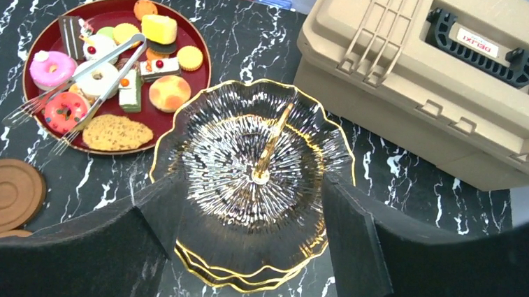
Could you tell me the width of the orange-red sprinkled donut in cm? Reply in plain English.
The width across the orange-red sprinkled donut works out to 6.6 centimetres.
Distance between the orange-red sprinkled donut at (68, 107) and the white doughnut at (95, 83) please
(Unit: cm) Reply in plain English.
Between the orange-red sprinkled donut at (68, 107) and the white doughnut at (95, 83), the distance is 5.5 centimetres.
